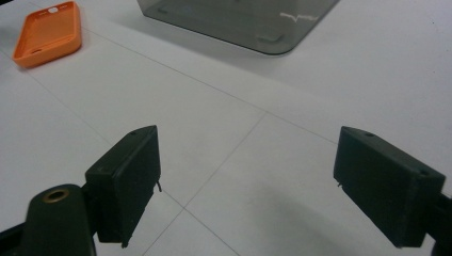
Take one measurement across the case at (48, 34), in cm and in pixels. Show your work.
Real span ≈ 8.1 cm
Edge pixels: (16, 45), (80, 24)
Span in pixels = √((80 − 16)² + (45 − 24)²) = 67 px
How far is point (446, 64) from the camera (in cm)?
18.8
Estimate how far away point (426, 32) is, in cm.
21.4
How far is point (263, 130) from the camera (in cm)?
17.2
